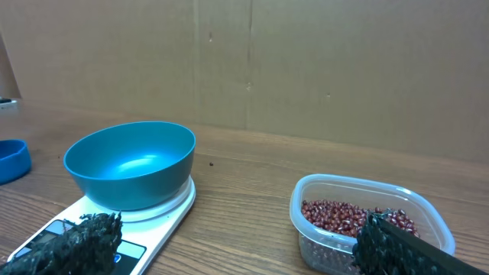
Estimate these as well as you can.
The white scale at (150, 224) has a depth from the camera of 313 millimeters.
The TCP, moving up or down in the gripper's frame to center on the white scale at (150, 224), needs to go 160 millimeters down.
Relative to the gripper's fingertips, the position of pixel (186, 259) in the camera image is lower.
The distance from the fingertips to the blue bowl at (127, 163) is 355 millimeters.
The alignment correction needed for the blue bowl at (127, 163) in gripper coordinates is 186 millimeters left and 133 millimeters down.
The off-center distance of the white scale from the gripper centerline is 118 millimeters left.
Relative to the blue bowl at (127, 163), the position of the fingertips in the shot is lower.
